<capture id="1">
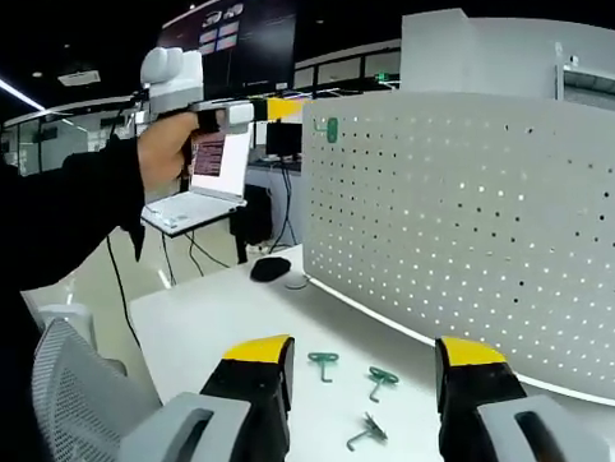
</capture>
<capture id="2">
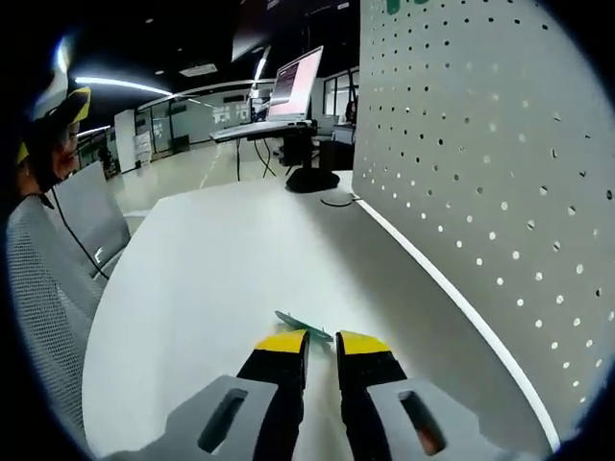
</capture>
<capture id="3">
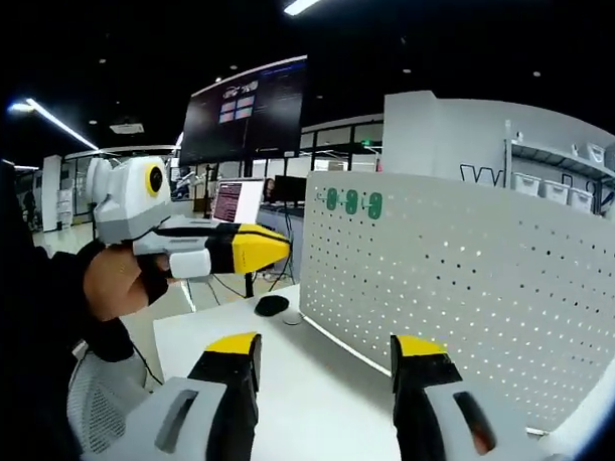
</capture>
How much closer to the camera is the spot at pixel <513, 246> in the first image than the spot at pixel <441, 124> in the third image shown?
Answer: 1893mm
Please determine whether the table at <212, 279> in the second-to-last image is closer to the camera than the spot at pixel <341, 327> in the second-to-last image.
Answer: nope
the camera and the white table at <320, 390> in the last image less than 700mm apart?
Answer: yep
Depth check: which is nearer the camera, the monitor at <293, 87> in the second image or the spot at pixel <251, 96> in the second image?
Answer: the monitor at <293, 87> in the second image
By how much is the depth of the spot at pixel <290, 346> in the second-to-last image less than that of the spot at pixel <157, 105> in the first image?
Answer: 155mm
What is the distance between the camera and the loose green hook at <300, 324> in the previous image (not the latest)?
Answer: about 132mm
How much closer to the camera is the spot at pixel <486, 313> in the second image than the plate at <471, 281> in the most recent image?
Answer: 100mm
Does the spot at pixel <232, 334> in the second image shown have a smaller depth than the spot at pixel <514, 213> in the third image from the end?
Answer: yep
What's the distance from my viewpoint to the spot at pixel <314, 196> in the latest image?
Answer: about 462mm
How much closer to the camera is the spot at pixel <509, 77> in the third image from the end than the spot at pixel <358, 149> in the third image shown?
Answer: 2126mm
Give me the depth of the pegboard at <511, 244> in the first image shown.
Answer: about 248mm
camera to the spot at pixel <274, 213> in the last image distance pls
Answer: about 2707mm
